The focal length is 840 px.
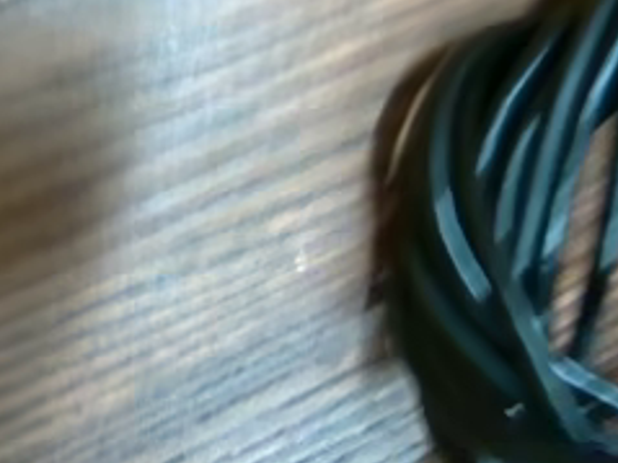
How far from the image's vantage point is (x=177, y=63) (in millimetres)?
133

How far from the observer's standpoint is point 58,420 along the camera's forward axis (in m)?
0.136

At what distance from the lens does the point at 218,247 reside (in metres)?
0.140

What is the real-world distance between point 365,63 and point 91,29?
4.6 centimetres

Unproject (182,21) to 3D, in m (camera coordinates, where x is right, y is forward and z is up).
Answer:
(-0.020, 0.132, 0.033)

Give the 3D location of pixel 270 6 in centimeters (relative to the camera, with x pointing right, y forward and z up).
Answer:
(-0.7, 13.6, 3.6)

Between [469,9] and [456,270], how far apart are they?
0.047 meters

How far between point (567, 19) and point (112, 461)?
0.342 ft

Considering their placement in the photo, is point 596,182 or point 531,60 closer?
point 531,60

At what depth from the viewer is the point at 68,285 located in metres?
0.133

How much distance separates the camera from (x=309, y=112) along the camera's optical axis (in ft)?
0.464

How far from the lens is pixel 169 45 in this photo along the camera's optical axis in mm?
132

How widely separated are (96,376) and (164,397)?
12 mm

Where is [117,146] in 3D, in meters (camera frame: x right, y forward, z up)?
(-0.031, 0.132, 0.014)

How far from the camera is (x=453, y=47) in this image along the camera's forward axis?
14.8 centimetres

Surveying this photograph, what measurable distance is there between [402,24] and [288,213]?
3.7 cm

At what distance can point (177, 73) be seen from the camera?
13.3 centimetres

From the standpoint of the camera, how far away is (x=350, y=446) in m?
0.155

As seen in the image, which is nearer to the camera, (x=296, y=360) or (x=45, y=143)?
(x=45, y=143)

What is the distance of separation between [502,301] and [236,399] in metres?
0.048

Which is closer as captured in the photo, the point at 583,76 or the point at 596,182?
the point at 583,76
